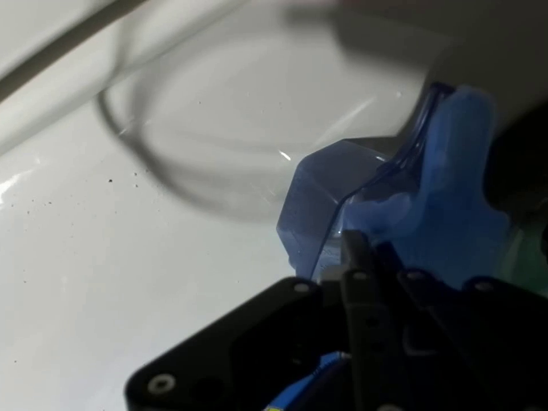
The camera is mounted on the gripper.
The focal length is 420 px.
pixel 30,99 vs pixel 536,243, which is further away pixel 536,243
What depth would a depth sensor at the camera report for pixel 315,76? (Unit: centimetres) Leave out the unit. 24.1
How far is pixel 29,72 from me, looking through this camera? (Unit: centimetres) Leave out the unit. 21.0
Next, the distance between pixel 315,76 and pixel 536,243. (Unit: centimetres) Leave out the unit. 25.8
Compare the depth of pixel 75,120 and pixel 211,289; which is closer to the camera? pixel 75,120
